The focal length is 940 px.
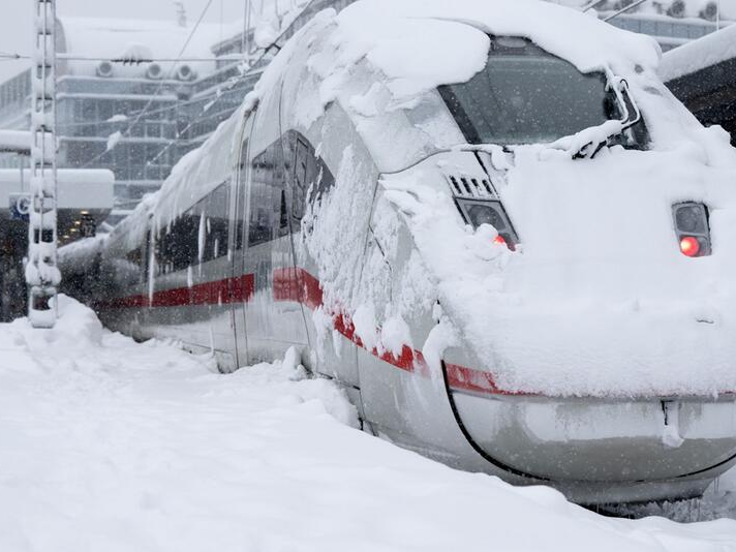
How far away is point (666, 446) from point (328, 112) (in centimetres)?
270

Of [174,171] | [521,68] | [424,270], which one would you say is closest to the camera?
[424,270]

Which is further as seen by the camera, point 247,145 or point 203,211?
point 203,211

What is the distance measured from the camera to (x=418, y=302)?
157 inches

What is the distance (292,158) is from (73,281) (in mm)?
24297

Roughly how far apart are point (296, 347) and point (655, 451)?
111 inches

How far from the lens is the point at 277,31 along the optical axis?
15395 millimetres

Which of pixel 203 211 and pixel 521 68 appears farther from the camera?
pixel 203 211

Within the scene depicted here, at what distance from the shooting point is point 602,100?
4804 mm

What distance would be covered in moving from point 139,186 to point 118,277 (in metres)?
50.6

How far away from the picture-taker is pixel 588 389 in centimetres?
356

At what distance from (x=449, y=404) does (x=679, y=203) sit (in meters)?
1.45

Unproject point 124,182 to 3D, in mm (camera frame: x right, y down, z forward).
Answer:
(-17285, -6644, 67314)

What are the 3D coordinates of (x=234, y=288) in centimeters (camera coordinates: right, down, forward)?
(-112, 11, 792)

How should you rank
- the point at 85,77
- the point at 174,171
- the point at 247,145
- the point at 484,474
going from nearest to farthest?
the point at 484,474
the point at 247,145
the point at 174,171
the point at 85,77

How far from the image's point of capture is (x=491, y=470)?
3.78 metres

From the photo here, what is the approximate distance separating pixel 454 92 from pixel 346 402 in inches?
65.2

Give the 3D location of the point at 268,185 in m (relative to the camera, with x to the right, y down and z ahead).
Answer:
(-0.72, -0.65, 6.82)

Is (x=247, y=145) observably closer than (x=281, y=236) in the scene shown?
No

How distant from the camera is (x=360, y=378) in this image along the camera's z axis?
15.1 ft

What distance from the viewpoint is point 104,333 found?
19.6m

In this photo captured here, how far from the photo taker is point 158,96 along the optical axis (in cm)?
6382

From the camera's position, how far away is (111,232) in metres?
20.8
